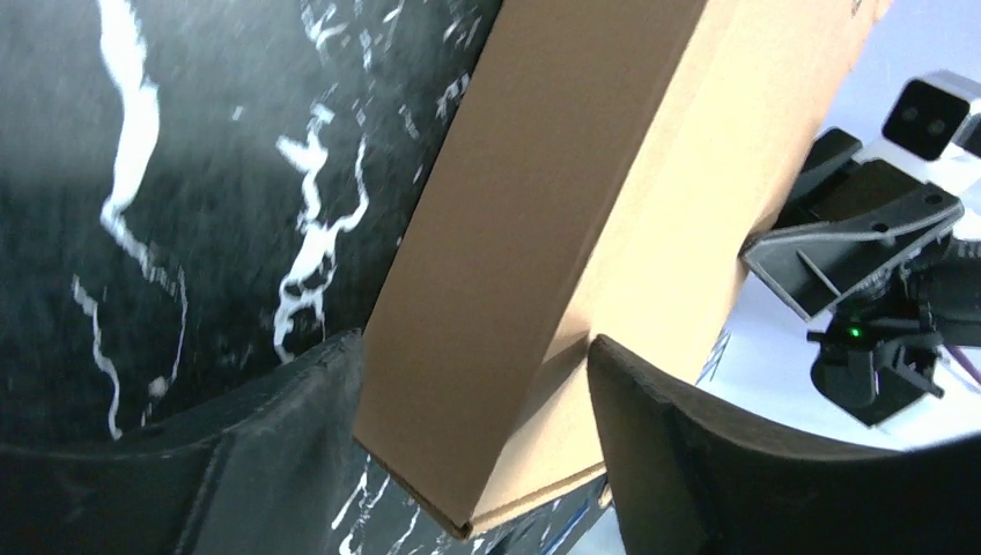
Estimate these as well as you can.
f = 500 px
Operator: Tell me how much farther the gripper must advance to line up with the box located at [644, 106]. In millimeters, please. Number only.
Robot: 27
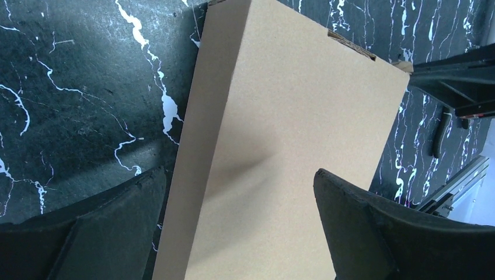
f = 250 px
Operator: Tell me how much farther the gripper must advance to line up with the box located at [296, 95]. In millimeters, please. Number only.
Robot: 46
